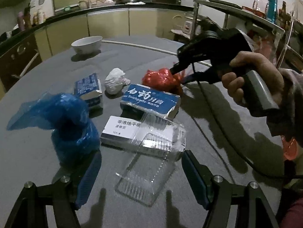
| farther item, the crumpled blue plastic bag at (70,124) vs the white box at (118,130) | white box |
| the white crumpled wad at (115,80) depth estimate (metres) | 0.265 |
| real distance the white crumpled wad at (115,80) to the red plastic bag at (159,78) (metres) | 0.088 |
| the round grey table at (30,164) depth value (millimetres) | 166 |
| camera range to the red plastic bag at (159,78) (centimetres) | 24.9 |
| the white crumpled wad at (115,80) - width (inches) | 2.2 |
